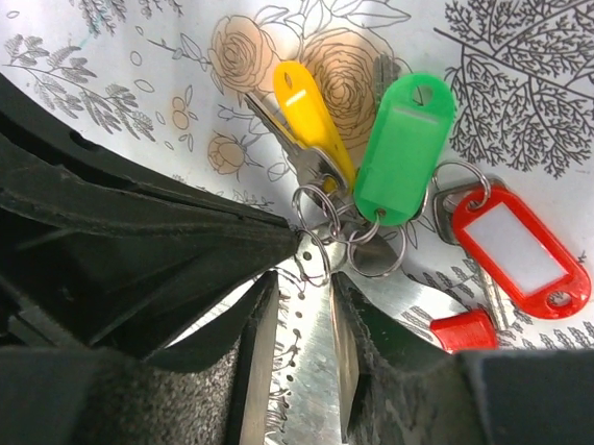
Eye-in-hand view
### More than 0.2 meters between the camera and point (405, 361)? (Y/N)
N.

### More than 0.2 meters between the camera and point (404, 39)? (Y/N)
N.

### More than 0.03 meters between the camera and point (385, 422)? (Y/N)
Y.

